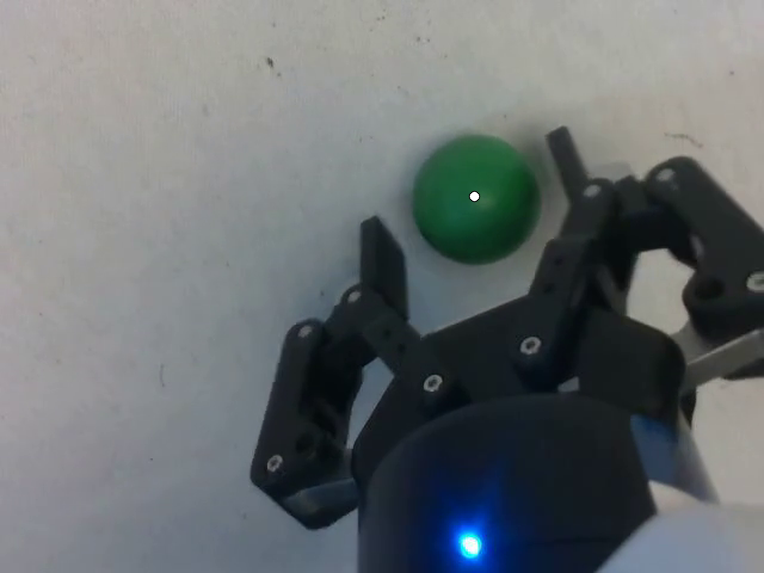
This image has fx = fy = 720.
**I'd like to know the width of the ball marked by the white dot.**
About 4.2 cm

